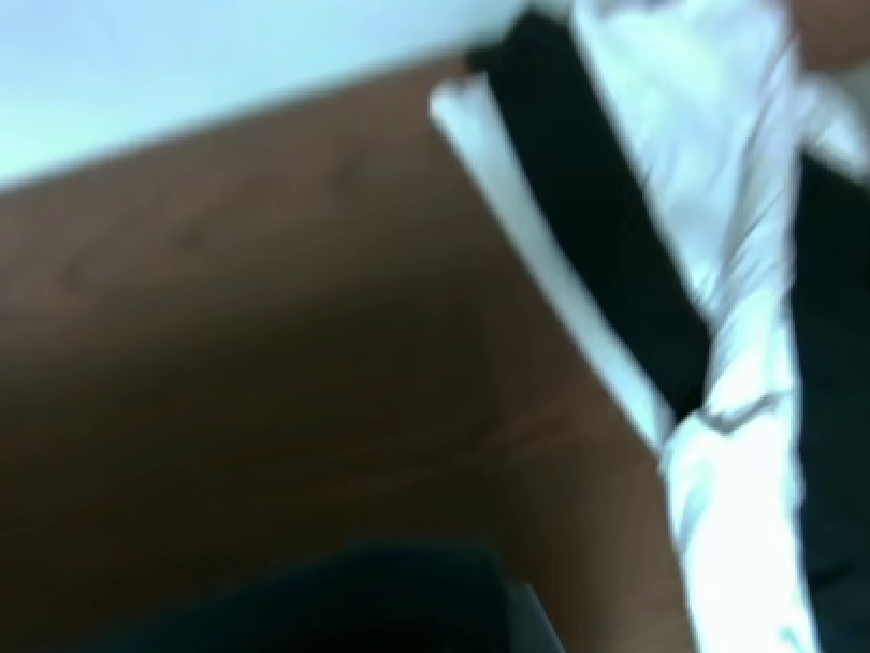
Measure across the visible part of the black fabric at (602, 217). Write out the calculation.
Actual size ≈ 6.7 cm
Edge pixels: (557, 239), (642, 198)
Size in pixels = √((642 - 557)² + (239 - 198)²) = 94 px
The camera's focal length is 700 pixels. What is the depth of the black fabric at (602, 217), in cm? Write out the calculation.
Distance from the camera = focal length · actual size / size in pixels = 700 · 6.7 / 94 = 49.9 cm
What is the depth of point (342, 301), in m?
0.54
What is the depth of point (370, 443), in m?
0.51
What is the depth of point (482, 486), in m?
0.49
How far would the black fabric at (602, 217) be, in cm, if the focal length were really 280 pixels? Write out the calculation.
Distance from the camera = focal length · actual size / size in pixels = 280 · 6.7 / 94 = 20.0 cm
